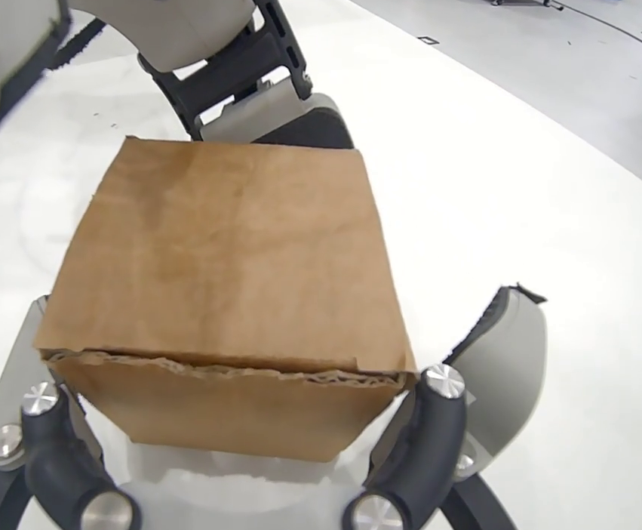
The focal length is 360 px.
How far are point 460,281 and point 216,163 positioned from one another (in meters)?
0.150

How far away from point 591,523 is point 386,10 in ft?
11.066

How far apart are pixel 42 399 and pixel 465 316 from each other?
180mm

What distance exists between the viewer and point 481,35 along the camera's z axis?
8.925ft

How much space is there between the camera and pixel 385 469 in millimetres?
68

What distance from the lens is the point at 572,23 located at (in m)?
3.333

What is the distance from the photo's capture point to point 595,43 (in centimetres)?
304.5

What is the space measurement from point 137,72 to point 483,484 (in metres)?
0.373

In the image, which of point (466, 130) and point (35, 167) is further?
point (466, 130)

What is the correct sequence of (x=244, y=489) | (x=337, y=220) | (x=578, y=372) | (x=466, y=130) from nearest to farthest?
(x=337, y=220) < (x=244, y=489) < (x=578, y=372) < (x=466, y=130)

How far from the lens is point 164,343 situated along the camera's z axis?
6.9cm

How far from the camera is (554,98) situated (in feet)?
7.196

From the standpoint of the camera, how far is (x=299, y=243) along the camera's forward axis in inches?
3.51

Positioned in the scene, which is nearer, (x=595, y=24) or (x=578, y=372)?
(x=578, y=372)

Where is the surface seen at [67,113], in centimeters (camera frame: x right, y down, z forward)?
(-20.0, -12.1, 25.1)

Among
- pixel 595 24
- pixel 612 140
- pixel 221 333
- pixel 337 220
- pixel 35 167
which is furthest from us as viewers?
pixel 595 24

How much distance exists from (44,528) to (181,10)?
0.175 metres

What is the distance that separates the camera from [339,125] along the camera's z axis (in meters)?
0.132

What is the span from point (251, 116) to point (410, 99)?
0.239 meters

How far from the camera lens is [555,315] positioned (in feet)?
0.661

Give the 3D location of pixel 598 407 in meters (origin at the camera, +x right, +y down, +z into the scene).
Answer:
(0.124, 0.064, 0.173)

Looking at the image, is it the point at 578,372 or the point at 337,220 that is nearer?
the point at 337,220

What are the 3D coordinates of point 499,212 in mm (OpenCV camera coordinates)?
(111, -33, 247)
